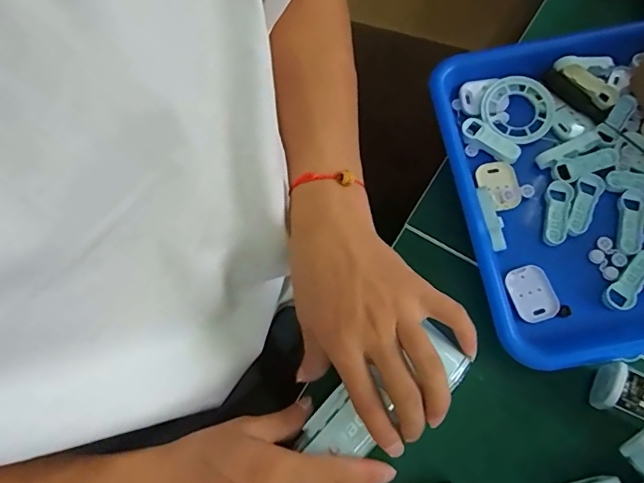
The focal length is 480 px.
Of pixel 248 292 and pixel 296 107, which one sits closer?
pixel 296 107

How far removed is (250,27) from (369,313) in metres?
0.161

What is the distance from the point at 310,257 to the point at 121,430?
0.508 ft

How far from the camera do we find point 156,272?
0.261m

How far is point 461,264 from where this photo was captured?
1.194ft

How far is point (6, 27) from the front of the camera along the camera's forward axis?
14.9 cm

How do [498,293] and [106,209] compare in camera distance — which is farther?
[498,293]

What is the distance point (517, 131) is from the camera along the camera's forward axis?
0.384m

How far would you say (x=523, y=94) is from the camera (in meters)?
0.392

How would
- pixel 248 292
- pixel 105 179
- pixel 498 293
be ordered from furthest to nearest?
pixel 248 292 > pixel 498 293 > pixel 105 179

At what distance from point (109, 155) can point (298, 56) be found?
15.8 centimetres

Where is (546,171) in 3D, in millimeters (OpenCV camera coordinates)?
(176, -55, 373)

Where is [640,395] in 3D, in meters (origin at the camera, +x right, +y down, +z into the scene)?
(0.195, 0.094, 0.291)

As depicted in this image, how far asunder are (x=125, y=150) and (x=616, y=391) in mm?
310

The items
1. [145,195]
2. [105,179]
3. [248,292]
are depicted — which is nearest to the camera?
[105,179]

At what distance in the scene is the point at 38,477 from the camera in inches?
10.65

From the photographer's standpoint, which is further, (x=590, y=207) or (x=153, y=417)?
(x=590, y=207)

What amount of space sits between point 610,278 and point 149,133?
0.321 meters

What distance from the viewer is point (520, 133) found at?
0.384 meters

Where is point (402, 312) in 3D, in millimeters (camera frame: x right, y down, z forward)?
(47, 41, 276)

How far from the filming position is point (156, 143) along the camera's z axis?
8.30 inches

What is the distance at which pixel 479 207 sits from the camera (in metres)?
0.352

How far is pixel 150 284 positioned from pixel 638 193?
1.145 feet
